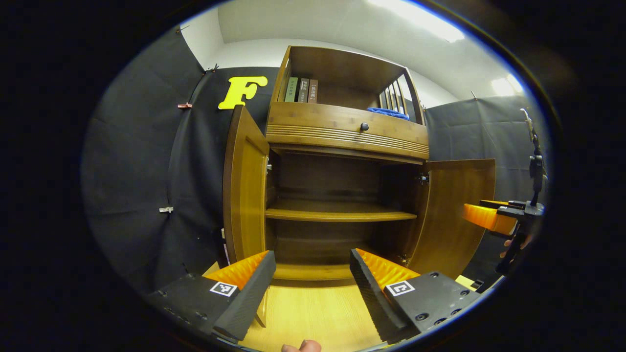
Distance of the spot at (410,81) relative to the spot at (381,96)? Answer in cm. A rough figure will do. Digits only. 37
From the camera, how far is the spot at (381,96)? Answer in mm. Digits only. 802
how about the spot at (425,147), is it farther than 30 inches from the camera no
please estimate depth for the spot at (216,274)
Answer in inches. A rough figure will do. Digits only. 3
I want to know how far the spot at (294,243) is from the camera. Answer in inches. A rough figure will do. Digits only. 31
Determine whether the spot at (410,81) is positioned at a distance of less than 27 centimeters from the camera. no
